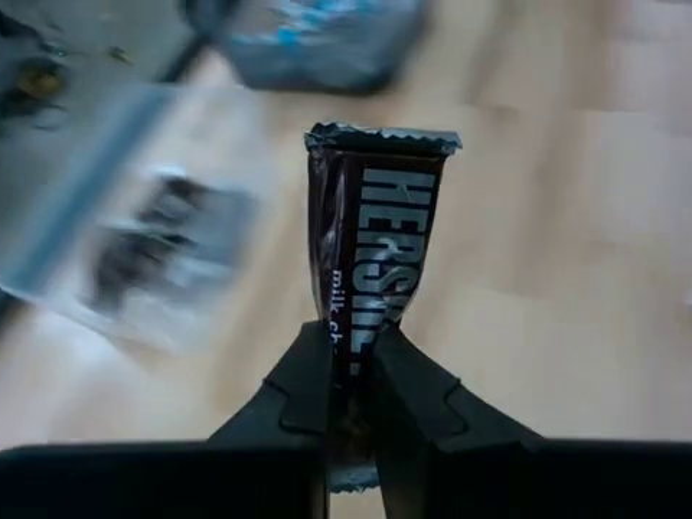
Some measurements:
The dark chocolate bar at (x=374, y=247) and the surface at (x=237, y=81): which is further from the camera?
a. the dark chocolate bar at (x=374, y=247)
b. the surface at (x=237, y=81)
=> b.
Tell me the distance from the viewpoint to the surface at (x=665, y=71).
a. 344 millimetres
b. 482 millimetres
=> a.
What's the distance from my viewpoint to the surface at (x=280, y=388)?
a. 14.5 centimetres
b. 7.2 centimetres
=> b.
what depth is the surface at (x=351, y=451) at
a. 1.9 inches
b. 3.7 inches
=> b.
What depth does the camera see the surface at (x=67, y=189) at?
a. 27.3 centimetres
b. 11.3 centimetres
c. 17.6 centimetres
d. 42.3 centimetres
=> d.
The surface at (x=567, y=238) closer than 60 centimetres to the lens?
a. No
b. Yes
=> b.
